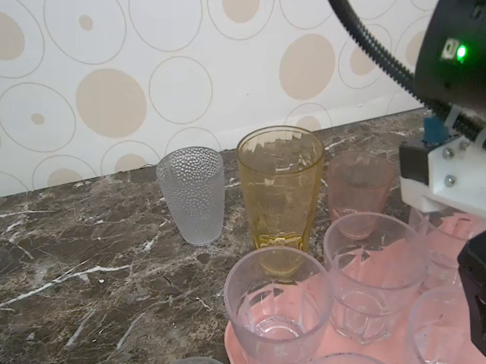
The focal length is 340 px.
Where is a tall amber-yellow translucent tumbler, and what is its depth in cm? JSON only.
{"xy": [282, 151], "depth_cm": 35.4}
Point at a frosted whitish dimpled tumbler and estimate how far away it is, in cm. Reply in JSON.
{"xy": [189, 170], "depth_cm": 41.1}
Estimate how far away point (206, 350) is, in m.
0.33
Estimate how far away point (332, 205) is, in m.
0.41
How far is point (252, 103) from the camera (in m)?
0.60
